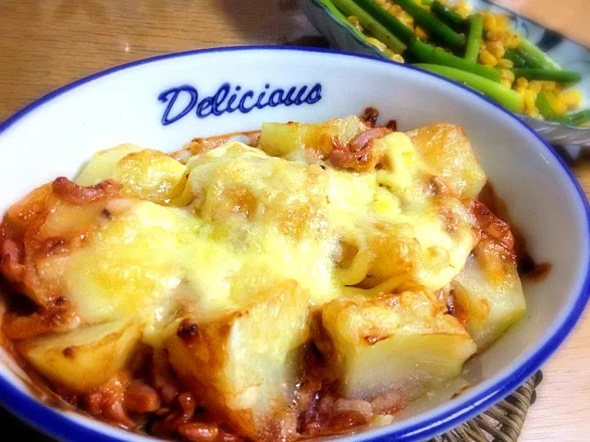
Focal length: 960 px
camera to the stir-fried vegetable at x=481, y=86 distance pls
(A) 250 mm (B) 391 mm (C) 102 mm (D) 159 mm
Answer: B
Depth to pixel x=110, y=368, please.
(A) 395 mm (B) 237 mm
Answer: B
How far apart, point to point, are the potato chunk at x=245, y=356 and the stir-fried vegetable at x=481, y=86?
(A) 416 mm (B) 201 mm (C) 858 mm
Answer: B
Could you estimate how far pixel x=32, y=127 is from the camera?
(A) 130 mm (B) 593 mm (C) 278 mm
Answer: C
